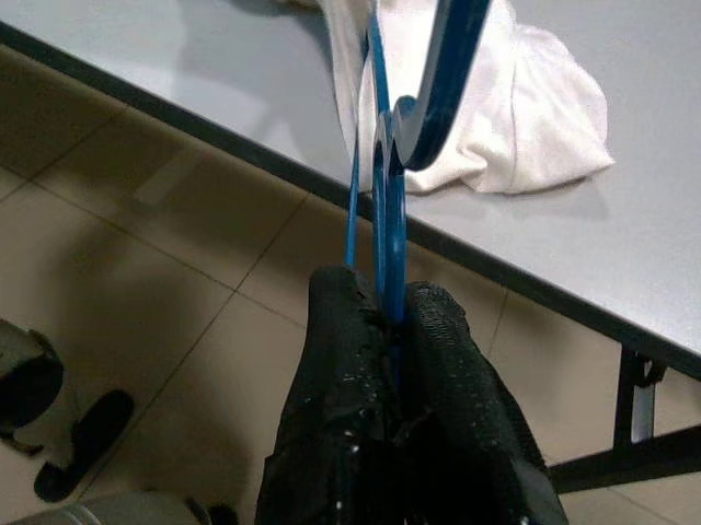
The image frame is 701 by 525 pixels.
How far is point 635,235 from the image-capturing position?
0.224 metres

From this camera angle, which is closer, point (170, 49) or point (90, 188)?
point (170, 49)

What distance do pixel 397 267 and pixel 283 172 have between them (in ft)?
0.488

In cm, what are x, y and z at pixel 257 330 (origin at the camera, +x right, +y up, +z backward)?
(-19.2, -14.8, -91.2)

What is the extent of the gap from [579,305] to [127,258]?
37.22 inches

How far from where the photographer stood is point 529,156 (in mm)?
215

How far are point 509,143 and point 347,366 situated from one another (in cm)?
18.6

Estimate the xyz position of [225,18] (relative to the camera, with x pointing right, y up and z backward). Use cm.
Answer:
(-7.4, 14.3, -25.7)

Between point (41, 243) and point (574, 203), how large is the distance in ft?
3.440

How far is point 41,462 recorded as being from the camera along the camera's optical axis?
2.367ft

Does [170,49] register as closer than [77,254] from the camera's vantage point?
Yes

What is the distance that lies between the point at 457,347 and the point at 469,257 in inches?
5.81

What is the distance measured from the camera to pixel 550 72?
9.81 inches

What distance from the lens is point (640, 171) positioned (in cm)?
25.1

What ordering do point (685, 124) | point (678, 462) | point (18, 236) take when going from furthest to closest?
point (18, 236) > point (678, 462) > point (685, 124)

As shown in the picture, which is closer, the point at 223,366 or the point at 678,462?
the point at 678,462

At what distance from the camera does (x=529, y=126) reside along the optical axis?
219 millimetres

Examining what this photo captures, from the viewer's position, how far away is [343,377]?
61 millimetres

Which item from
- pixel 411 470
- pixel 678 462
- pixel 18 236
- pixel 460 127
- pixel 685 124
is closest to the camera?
pixel 411 470

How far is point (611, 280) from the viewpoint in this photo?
0.678 ft

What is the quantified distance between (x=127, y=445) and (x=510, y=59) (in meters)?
0.842

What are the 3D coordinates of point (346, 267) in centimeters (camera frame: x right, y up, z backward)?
(-0.1, -0.2, -8.8)

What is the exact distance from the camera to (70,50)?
0.224 metres
